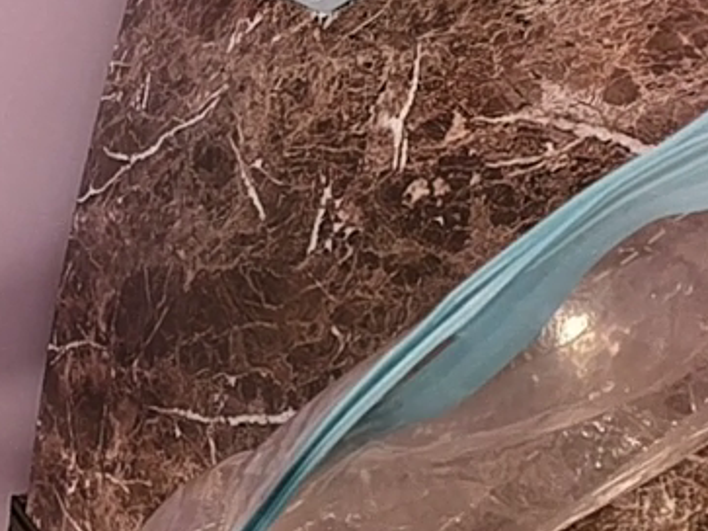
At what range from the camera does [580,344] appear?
0.223 metres

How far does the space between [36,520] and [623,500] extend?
614mm

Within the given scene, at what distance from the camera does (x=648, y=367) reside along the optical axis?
20.8 centimetres

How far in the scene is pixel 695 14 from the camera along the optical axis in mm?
227

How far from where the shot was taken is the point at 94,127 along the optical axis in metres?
0.687

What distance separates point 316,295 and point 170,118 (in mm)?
268

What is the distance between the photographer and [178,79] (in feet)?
1.807

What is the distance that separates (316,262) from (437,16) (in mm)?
147

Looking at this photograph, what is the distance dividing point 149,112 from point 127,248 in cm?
12.8

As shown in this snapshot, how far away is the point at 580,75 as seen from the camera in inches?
10.38

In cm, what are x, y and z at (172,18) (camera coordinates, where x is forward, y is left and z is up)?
(59.3, 17.2, 23.6)

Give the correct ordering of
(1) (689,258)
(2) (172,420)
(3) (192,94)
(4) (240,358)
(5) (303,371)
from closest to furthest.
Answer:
(1) (689,258)
(5) (303,371)
(4) (240,358)
(2) (172,420)
(3) (192,94)

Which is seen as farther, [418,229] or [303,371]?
[303,371]

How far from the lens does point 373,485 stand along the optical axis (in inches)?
11.71

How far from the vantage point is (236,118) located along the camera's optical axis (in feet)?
1.509

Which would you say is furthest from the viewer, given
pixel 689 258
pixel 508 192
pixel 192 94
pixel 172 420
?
pixel 192 94

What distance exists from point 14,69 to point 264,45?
0.387 metres

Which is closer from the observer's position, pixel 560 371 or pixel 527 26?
pixel 560 371

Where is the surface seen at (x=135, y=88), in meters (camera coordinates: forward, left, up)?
(0.623, 0.216, 0.175)

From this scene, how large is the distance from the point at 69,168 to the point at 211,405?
1.410 ft

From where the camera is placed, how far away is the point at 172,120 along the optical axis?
536 millimetres

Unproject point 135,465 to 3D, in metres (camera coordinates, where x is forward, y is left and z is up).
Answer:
(0.470, 0.163, -0.152)

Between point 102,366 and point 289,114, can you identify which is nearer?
point 289,114
